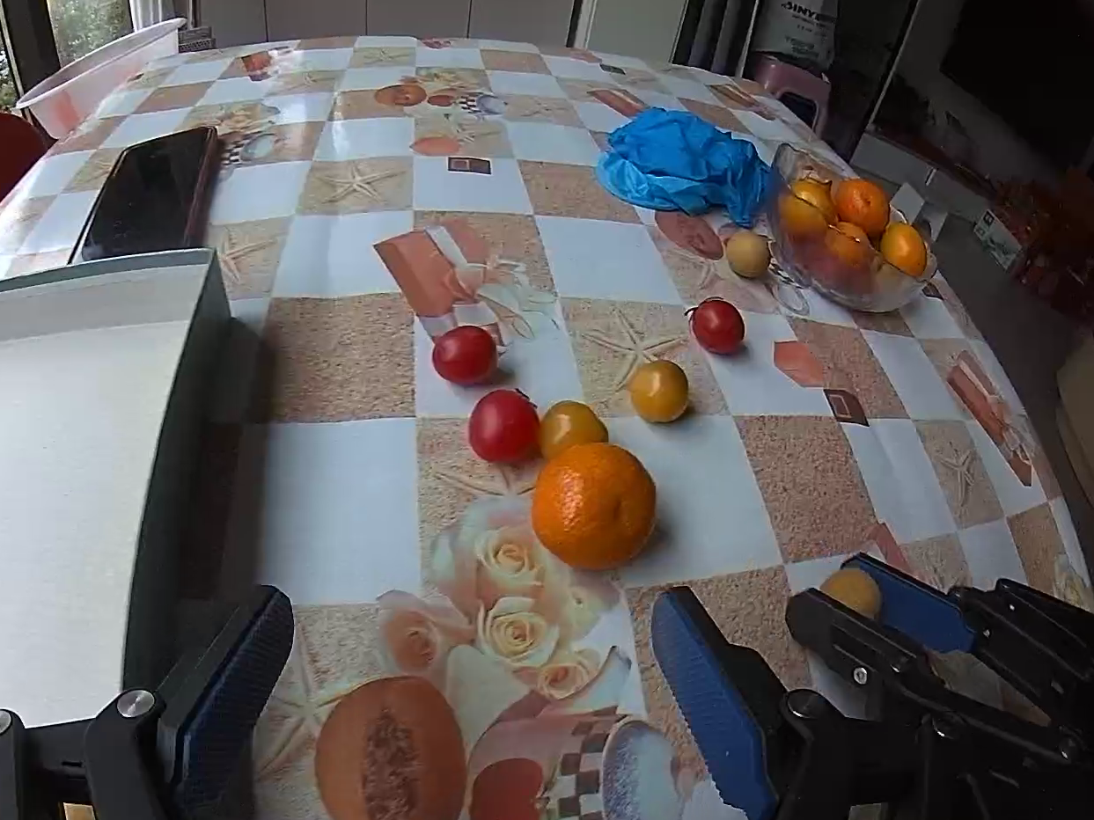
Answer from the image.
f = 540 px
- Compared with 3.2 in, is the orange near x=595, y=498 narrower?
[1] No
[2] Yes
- 2
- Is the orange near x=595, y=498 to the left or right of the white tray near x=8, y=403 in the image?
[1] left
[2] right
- 2
